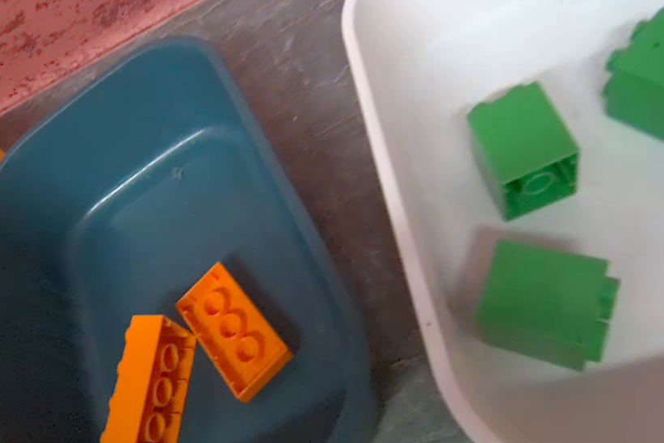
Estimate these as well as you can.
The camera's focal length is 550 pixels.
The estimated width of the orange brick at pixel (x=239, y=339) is 33 mm.
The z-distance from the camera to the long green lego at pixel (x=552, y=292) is 196 mm.
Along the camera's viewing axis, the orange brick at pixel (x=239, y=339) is 263 mm out.
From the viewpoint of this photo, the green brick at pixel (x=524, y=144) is 223 mm away.
